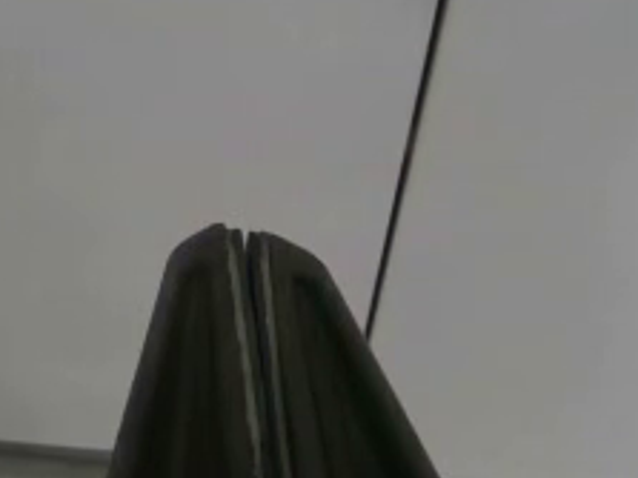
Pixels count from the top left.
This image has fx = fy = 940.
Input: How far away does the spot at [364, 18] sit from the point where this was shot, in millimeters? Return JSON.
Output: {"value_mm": 422}
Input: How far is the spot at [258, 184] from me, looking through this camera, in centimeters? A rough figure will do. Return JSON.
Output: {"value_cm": 50}
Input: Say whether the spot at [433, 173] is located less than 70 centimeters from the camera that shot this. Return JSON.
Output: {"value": true}
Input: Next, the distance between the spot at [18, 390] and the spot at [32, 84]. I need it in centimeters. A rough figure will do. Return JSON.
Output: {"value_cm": 29}
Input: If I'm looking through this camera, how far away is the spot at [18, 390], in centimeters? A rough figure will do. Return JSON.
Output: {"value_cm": 65}
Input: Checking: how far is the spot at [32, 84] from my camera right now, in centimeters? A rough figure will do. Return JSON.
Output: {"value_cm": 44}
